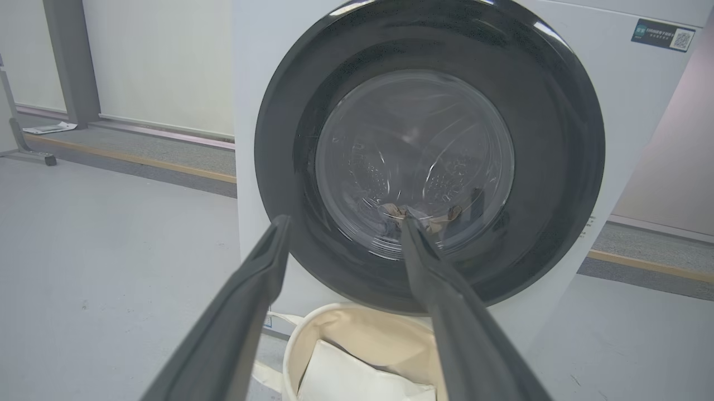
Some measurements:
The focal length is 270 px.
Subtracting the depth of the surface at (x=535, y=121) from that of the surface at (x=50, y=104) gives 50.8 inches.
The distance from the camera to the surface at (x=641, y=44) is 11.6 inches.
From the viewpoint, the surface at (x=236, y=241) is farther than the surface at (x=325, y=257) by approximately 20.2 inches.
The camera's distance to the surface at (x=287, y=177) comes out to 17.9 inches.
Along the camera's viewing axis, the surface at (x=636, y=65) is 12.0 inches out.
